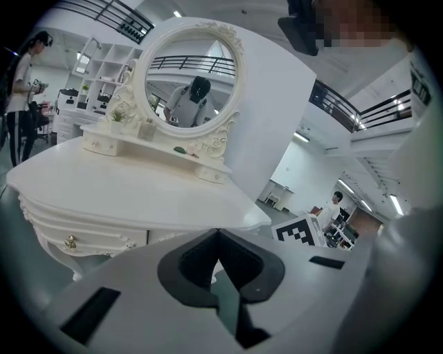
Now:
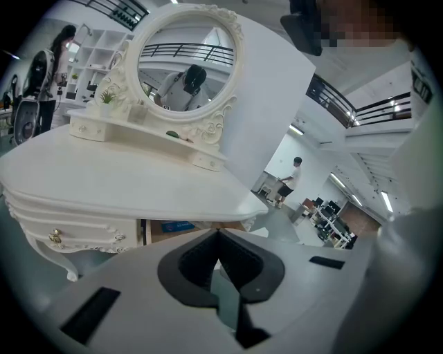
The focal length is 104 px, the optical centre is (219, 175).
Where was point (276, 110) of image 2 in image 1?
[279, 121]
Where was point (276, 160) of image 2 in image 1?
[282, 169]
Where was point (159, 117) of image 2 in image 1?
[167, 134]
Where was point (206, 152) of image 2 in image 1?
[211, 166]
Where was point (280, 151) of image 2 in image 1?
[286, 159]
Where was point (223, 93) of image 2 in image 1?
[227, 109]
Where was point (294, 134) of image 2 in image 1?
[300, 141]
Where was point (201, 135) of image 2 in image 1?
[207, 149]
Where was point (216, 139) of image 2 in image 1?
[220, 152]
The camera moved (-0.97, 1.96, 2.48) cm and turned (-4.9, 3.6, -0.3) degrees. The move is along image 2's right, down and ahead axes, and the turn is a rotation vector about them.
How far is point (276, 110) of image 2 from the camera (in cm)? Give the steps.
In image 1: (279, 121)
Lens distortion: too large to triangulate
Depth: about 70.4 cm
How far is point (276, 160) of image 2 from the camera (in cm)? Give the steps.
In image 1: (282, 169)
Lens distortion: too large to triangulate
Depth: about 325.0 cm
